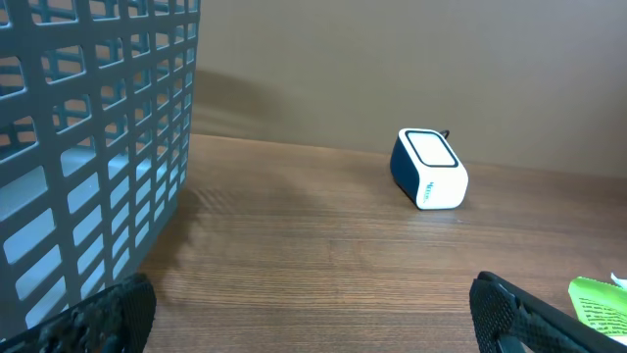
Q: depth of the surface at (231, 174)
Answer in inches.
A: 19.1 in
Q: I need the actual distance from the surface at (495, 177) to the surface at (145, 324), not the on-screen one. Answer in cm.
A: 67.1 cm
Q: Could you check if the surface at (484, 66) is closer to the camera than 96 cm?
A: Yes
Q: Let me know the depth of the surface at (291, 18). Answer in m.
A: 0.522 m
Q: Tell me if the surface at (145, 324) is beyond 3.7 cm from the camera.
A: Yes
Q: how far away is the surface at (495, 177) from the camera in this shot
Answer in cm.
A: 62.3 cm
